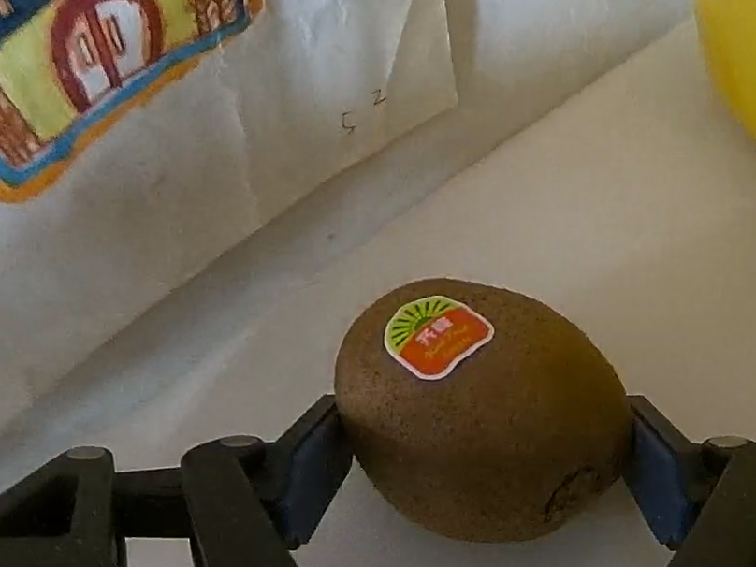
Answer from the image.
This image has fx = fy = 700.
Q1. what is distance of the kiwi to the camera
Give it in millimeters. A rough figure will do. Use a full sentence.
A1. The kiwi lies at roughly 108 millimeters from the camera.

Q2. Teleop here, how wide is the kiwi so I can set the jaws, in millimeters? A rough figure will do. Use a full sentence.
A2. Measured across, the kiwi comes to 45 millimeters.

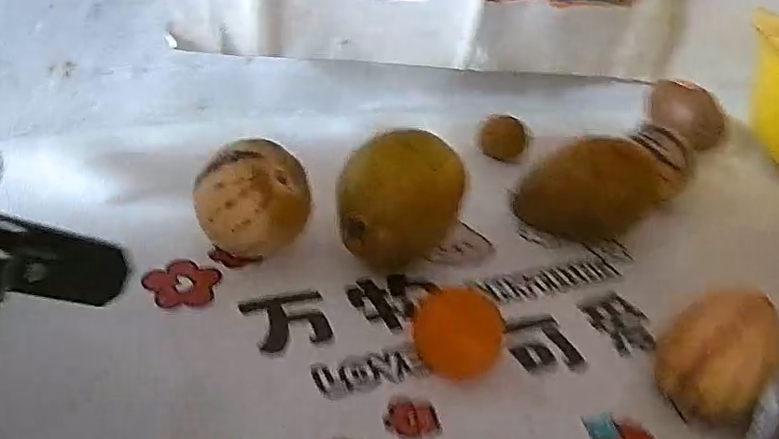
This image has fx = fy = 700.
Q3. what is distance of the small orange near x=456, y=323 to the camera
Give it in millimeters. A rough figure will do. Use a full sentence.
A3. The small orange near x=456, y=323 lies at roughly 247 millimeters from the camera.

Q4. Teleop here, how wide is the small orange near x=456, y=323 so I can set the jaws, in millimeters? A rough figure will do. Use a full sentence.
A4. Measured across, the small orange near x=456, y=323 comes to 33 millimeters.

